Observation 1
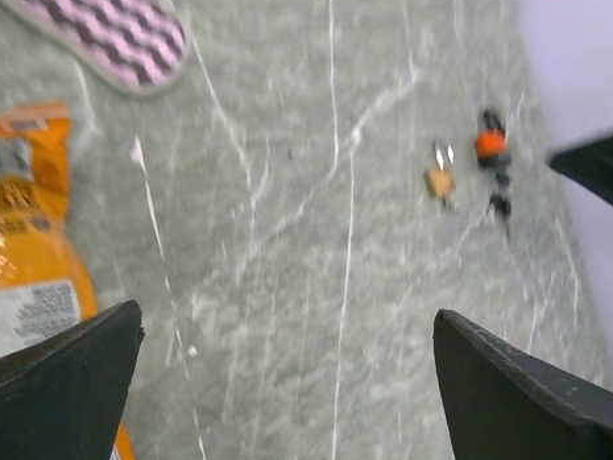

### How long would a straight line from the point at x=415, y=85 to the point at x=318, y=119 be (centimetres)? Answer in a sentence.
The point at x=318, y=119 lies at a distance from the point at x=415, y=85 of about 16.4 centimeters.

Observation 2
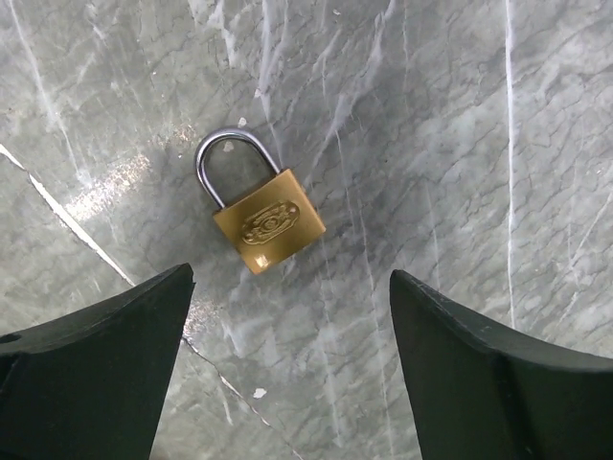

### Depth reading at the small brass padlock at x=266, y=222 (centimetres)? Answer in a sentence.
Looking through the camera, the small brass padlock at x=266, y=222 is about 15.1 centimeters away.

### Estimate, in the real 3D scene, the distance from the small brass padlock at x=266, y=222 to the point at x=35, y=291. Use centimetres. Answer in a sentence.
distance from the small brass padlock at x=266, y=222 to the point at x=35, y=291 is roughly 10.2 centimeters

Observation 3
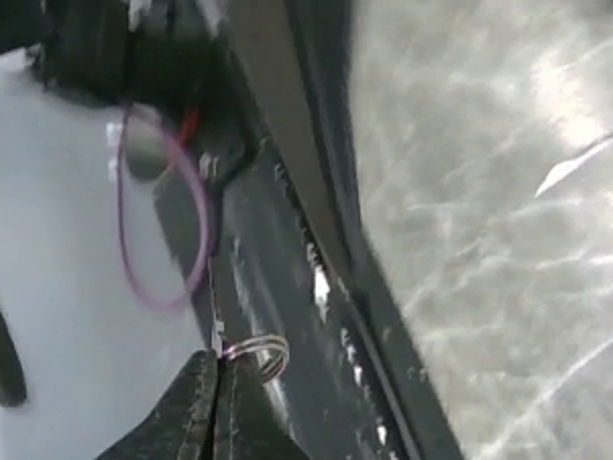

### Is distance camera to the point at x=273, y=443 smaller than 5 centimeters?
No.

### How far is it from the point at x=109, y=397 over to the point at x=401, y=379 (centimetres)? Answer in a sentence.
From the point at x=109, y=397 to the point at x=401, y=379 it is 30.4 centimeters.

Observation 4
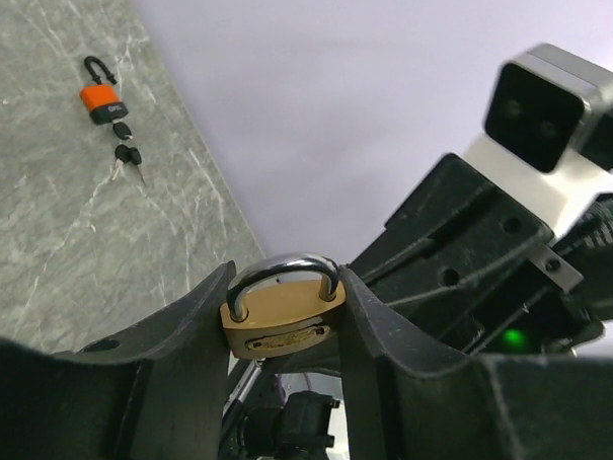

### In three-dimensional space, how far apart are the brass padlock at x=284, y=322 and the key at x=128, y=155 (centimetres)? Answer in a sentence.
Between the brass padlock at x=284, y=322 and the key at x=128, y=155, the distance is 48.0 centimeters.

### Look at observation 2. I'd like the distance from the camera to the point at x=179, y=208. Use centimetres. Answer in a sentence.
The z-distance from the camera to the point at x=179, y=208 is 15.6 centimeters.

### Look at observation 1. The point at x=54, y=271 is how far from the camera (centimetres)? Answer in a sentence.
The distance between the camera and the point at x=54, y=271 comes out to 32.2 centimeters.

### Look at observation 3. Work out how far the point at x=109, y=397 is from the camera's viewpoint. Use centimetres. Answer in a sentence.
In camera coordinates, the point at x=109, y=397 has a depth of 65.3 centimeters.

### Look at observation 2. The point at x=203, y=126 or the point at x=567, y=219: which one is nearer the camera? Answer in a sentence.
Of the point at x=203, y=126 and the point at x=567, y=219, the one in front from the camera's view is the point at x=203, y=126.

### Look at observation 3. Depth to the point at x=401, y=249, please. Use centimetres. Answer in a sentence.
The point at x=401, y=249 lies at roughly 45.9 centimeters from the camera.

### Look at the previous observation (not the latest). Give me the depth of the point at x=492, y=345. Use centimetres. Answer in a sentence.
The estimated depth of the point at x=492, y=345 from the camera is 41.0 centimeters.

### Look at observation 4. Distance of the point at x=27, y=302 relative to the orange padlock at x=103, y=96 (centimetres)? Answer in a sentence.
The direct distance between the orange padlock at x=103, y=96 and the point at x=27, y=302 works out to 25.9 centimeters.

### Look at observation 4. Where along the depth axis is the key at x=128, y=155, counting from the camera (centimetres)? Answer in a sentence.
Along the camera's viewing axis, the key at x=128, y=155 is 51.5 centimeters out.

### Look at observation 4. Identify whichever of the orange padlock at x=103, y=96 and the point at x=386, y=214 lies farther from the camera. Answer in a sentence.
Comparing the point at x=386, y=214 and the orange padlock at x=103, y=96, the more distant object is the point at x=386, y=214.

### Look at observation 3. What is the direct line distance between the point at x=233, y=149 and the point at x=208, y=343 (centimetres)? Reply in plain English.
Straight-line distance, the point at x=233, y=149 to the point at x=208, y=343: 13.8 centimeters.

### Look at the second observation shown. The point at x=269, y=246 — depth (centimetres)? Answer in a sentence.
The estimated depth of the point at x=269, y=246 from the camera is 15.5 centimeters.

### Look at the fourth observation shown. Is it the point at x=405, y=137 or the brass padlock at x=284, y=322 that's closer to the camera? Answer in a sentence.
Of the point at x=405, y=137 and the brass padlock at x=284, y=322, the lower depth value goes to the brass padlock at x=284, y=322.

